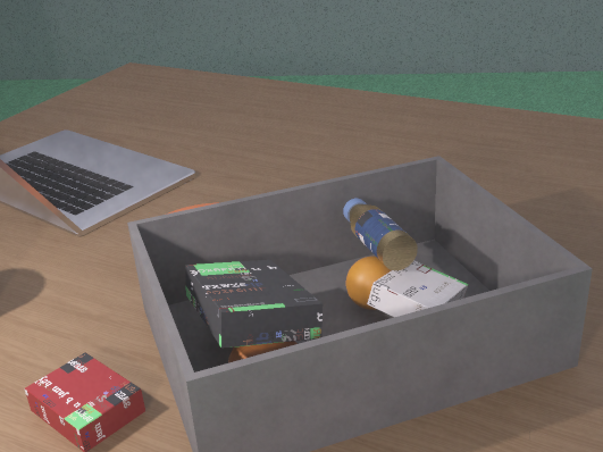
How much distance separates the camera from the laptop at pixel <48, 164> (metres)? approx. 1.310 meters
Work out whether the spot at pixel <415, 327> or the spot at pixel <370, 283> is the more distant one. the spot at pixel <370, 283>
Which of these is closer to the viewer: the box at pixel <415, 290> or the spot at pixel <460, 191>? the box at pixel <415, 290>
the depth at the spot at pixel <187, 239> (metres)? approx. 0.907 meters
